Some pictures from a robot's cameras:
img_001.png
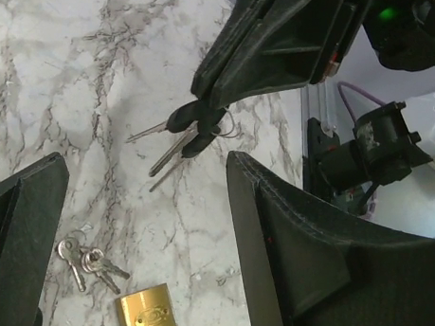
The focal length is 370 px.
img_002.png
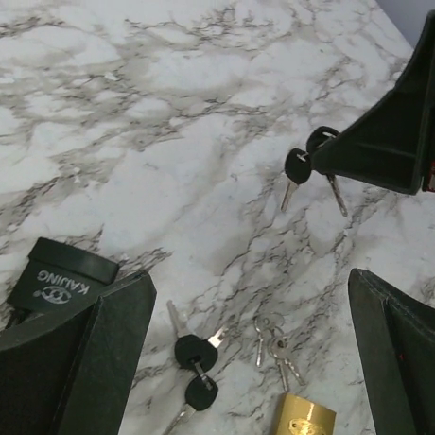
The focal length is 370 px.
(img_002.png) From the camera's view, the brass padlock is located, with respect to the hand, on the right.
